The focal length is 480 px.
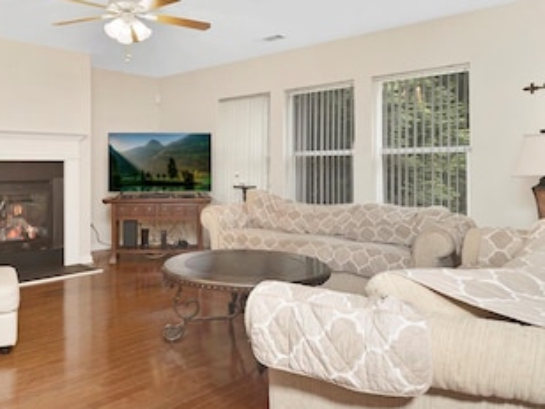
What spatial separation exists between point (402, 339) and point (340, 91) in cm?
444

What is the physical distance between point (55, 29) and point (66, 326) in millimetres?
2948

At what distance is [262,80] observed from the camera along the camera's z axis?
19.7 ft

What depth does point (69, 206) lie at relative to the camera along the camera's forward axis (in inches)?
215

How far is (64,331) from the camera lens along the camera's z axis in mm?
3407

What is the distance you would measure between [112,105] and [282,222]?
123 inches

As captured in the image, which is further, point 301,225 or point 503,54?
point 301,225

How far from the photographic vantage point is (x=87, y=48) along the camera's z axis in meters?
5.25

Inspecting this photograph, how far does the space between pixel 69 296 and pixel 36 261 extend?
47.5 inches

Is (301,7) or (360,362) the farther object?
(301,7)

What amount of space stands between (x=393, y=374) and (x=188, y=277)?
1.65 metres

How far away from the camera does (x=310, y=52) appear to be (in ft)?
18.3

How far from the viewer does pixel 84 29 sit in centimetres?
457

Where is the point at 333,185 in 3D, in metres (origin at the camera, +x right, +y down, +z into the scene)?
(0.65, -0.24, 5.66)

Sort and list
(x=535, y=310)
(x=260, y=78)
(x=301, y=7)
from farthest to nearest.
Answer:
(x=260, y=78), (x=301, y=7), (x=535, y=310)

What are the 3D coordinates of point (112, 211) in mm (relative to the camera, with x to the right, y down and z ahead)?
(-2034, 84, 5865)

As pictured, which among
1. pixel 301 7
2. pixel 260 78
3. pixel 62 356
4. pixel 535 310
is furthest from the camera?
pixel 260 78

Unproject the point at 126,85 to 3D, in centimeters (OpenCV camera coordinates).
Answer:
(-215, -173, 669)

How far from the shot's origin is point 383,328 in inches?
56.5

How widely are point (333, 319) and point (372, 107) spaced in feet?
13.2

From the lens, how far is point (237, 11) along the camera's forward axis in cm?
420

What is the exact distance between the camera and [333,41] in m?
5.39

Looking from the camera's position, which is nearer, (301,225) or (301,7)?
(301,7)
